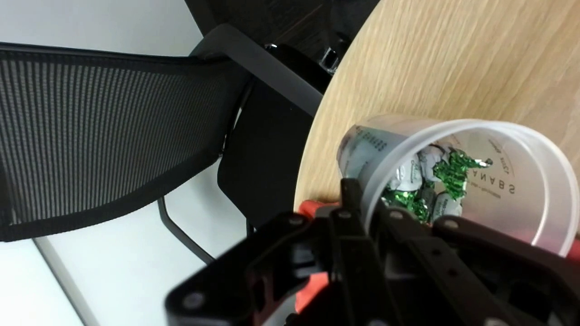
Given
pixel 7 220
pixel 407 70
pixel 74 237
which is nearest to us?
pixel 407 70

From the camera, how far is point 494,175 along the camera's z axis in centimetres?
18.7

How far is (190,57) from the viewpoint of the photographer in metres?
0.54

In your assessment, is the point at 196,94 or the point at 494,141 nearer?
the point at 494,141

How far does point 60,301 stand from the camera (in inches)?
31.56

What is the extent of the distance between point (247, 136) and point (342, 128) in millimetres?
507

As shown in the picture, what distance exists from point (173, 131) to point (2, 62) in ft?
0.95

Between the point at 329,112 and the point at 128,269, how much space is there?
0.82 meters

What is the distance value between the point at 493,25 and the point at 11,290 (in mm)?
1000

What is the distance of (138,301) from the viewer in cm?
90.5

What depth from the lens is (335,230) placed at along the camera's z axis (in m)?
0.12

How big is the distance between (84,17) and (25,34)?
6.90 inches

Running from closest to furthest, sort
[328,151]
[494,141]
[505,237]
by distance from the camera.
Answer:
[505,237] < [494,141] < [328,151]

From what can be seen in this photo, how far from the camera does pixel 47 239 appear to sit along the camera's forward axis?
79.8 centimetres

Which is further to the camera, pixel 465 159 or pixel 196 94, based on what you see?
pixel 196 94

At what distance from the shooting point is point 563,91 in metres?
0.23

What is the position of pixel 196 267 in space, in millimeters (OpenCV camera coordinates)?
(-299, 322, 1032)

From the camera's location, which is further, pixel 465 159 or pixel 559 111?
pixel 559 111

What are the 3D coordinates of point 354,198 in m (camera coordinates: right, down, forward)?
(0.027, 0.015, 0.146)

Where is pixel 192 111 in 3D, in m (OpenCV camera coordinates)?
(-0.198, -0.103, 0.652)

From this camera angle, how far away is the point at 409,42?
0.877 ft

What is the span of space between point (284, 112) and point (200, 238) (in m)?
0.63

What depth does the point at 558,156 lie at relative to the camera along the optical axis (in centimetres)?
15.0
